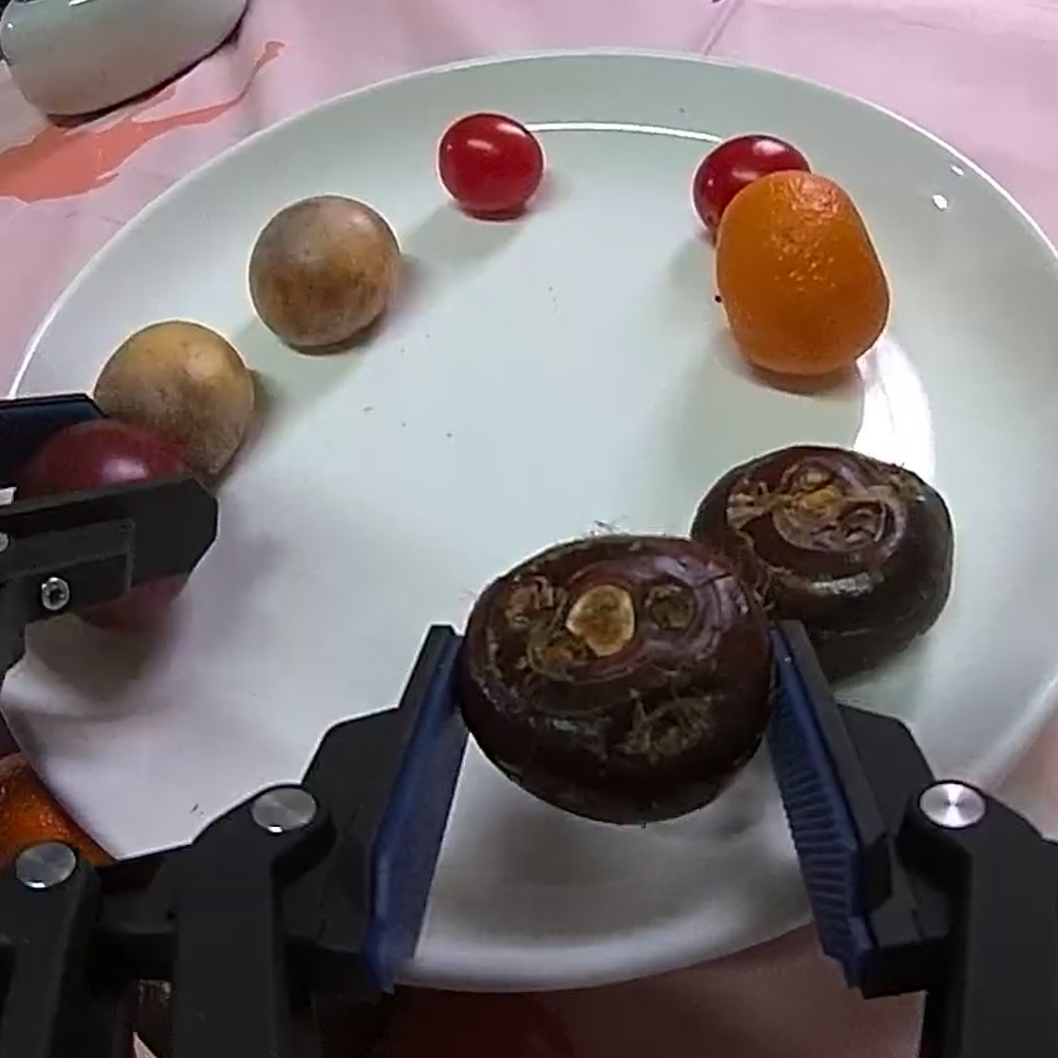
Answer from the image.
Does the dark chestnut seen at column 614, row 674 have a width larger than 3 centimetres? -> yep
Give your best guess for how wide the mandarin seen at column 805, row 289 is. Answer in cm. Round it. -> approximately 4 centimetres
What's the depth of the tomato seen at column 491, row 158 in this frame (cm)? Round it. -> approximately 23 centimetres
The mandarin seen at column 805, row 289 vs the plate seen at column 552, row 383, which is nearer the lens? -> the mandarin
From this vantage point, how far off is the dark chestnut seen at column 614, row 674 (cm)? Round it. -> approximately 10 centimetres
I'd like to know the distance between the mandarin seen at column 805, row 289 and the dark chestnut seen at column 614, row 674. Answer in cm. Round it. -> approximately 10 centimetres
